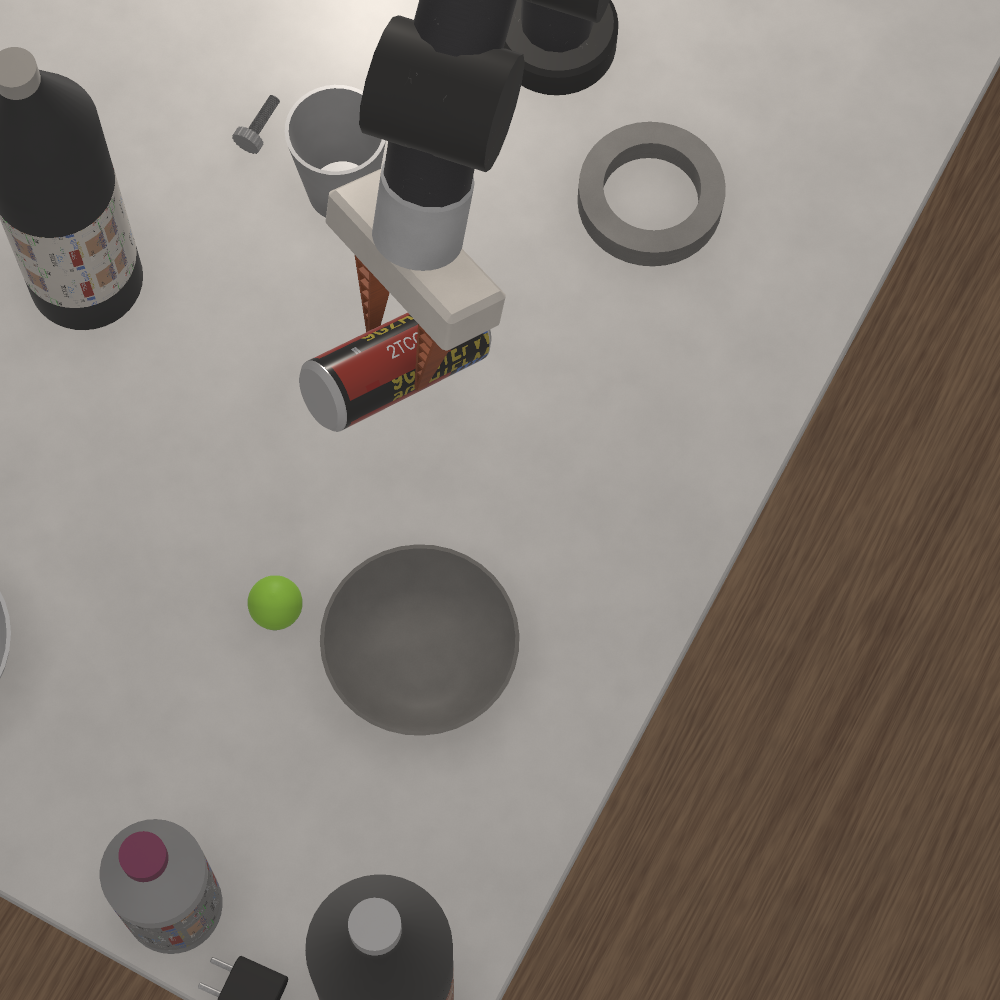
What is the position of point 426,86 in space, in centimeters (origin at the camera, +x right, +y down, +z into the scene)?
(-4.4, -24.7, 138.6)

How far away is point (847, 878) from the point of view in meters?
2.32

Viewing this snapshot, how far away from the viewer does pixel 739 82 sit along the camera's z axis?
1.86 metres

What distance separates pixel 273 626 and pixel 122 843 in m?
0.25

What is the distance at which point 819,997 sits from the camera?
7.470 ft

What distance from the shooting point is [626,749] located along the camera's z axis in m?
1.67

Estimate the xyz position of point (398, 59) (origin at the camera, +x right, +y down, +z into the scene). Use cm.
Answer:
(-6.1, -26.3, 138.7)

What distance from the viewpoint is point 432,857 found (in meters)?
1.64

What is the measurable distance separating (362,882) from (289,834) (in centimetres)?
26.4

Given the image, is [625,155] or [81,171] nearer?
[81,171]

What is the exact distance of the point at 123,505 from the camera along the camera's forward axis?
1.73 meters

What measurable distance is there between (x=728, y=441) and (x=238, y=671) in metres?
0.41

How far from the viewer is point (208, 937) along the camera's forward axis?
1.62 metres

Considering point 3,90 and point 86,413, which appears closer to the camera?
point 3,90

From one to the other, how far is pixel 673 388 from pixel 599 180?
17.5 cm

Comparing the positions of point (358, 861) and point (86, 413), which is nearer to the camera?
point (358, 861)

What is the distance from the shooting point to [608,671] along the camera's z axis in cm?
168.8
